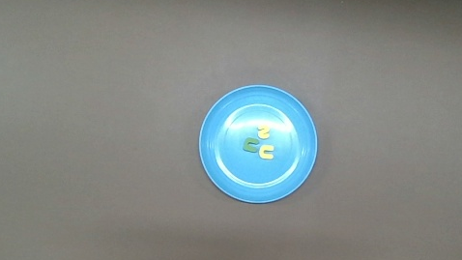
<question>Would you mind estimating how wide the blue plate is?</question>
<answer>19 cm</answer>
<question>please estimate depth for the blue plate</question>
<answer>64 cm</answer>
